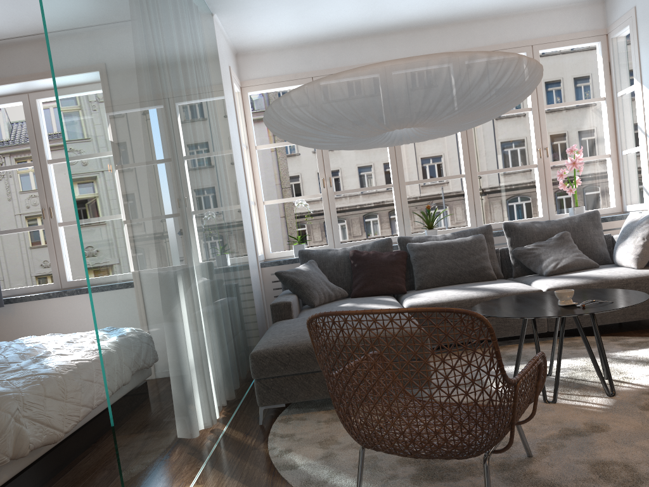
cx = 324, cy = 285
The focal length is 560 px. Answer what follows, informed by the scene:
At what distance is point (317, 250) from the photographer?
16.0ft

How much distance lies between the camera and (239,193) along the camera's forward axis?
4.53 m

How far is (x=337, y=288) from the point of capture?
4.55m

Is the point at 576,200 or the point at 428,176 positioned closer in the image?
the point at 576,200

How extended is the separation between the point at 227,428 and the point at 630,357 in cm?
239

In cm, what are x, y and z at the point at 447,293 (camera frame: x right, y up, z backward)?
(90, -6, -412)

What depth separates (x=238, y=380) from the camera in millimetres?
3548

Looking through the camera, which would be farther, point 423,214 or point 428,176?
point 428,176

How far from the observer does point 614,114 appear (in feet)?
17.3

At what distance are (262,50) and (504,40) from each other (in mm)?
2266

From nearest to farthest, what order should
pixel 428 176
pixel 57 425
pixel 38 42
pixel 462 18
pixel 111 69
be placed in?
pixel 111 69
pixel 57 425
pixel 38 42
pixel 462 18
pixel 428 176

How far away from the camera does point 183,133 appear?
9.77 feet

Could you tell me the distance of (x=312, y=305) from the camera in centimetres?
430

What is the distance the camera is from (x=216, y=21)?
4.46m

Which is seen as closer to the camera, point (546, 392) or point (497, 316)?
point (497, 316)

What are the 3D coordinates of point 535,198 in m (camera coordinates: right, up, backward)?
(19.37, 7.96, -51.36)

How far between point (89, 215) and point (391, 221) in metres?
58.6

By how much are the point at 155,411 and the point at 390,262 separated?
2.90 metres

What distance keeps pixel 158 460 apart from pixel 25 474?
86cm

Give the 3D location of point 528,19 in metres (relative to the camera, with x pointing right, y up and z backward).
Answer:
(1.89, 2.47, -5.21)

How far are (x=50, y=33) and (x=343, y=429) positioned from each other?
2.04 meters

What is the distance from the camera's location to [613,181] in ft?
17.4

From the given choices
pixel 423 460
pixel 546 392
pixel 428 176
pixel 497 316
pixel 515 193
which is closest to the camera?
pixel 423 460
